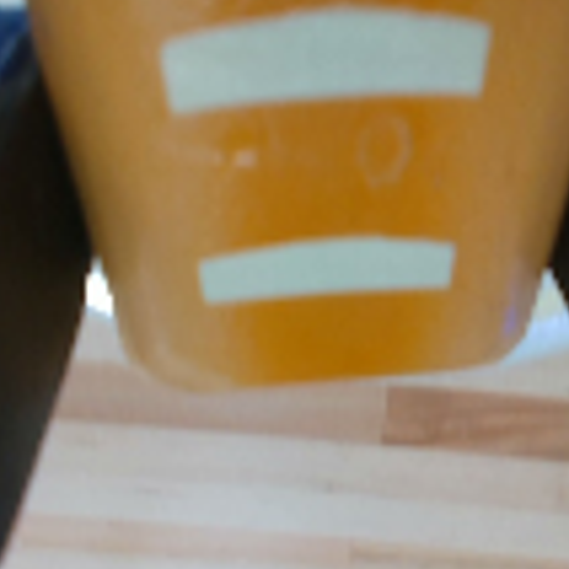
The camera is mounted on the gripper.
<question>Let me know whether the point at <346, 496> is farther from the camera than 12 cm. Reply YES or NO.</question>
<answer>YES</answer>
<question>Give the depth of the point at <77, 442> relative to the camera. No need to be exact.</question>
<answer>roughly 27 cm</answer>
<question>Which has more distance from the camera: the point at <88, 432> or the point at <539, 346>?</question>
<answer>the point at <88, 432></answer>
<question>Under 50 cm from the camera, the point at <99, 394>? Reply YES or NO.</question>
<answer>YES</answer>
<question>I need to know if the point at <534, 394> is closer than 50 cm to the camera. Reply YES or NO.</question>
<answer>YES</answer>
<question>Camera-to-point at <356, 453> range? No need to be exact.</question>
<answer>roughly 26 cm</answer>
